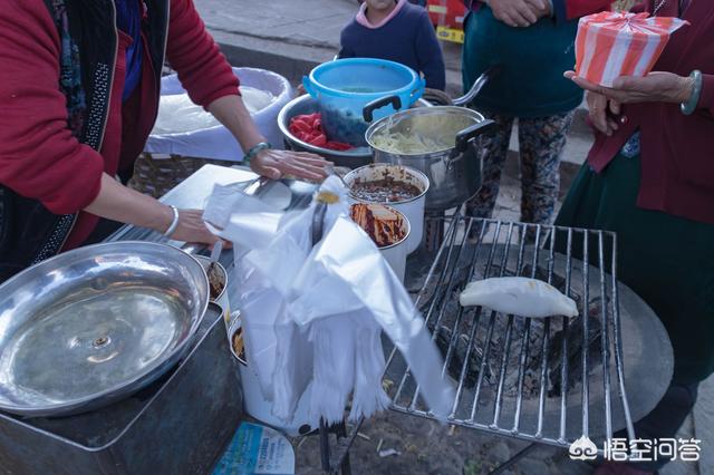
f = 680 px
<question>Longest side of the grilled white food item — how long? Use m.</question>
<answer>0.2</answer>
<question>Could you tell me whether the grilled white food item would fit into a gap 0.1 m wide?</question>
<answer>Yes.</answer>
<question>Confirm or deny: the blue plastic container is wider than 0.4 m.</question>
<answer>No.</answer>
